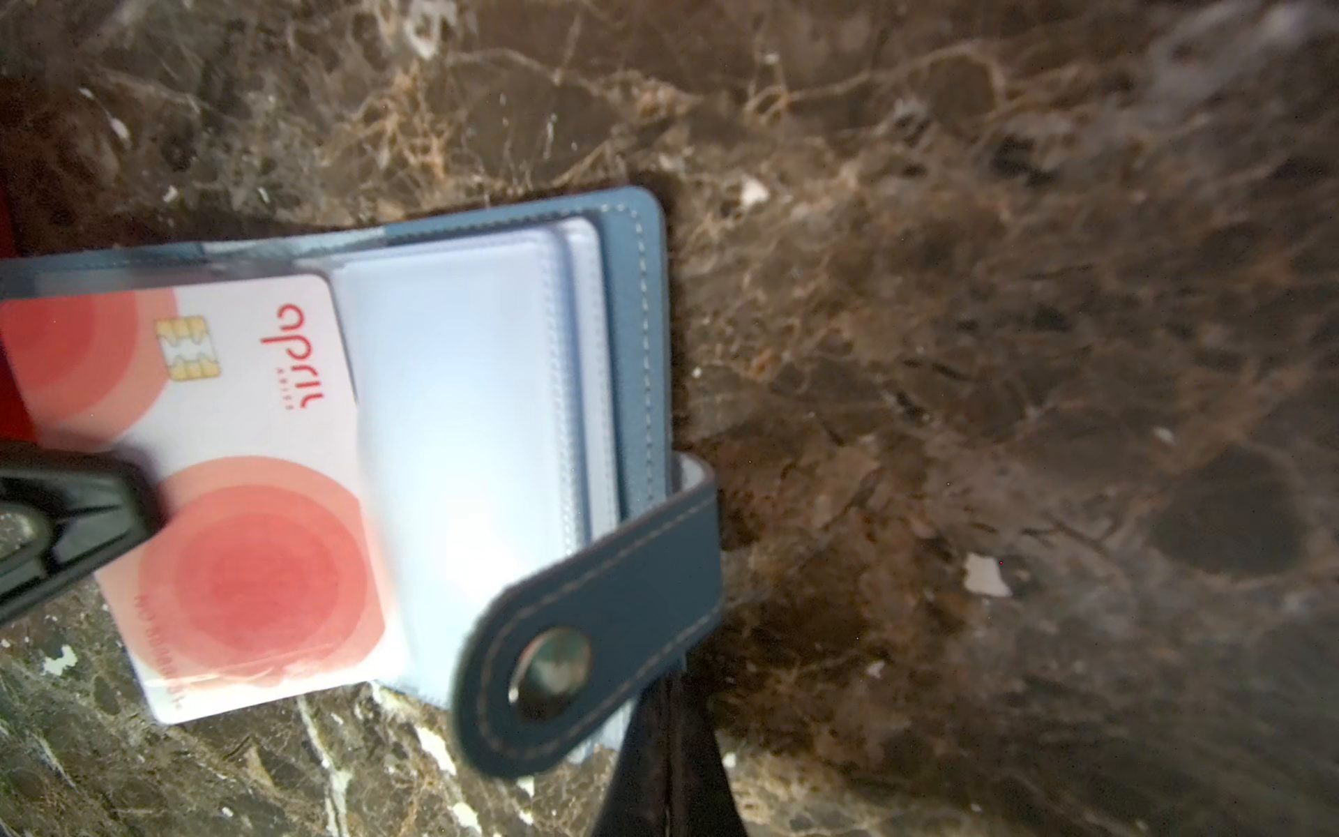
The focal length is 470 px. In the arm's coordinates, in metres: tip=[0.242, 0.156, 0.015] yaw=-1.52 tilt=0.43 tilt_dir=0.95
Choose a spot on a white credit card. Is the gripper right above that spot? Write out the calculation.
White credit card: pixel (253, 508)
Spot straight below the gripper: (668, 684)
Gap right in the picture ≈ -0.084 m
Gap up in the picture ≈ 0.034 m
Picture right, in the arm's axes = (cos(yaw), sin(yaw)) = (cos(-1.52), sin(-1.52)) = (0.051, -0.999)
Picture up, in the arm's axes = (-sin(yaw), cos(yaw)) = (0.999, 0.051)
Move = gap right × picture right + gap up × picture up = -0.084 × (0.051, -0.999) + 0.034 × (0.999, 0.051) = (0.030, 0.086) m
Goal = tip + move = (0.242, 0.156) + (0.030, 0.086) = (0.272, 0.242) m
Length of the move = √(0.030² + 0.086²) = 0.091 m
Lined up (within 0.02 m)? 0.091 ≥ 0.02, so no
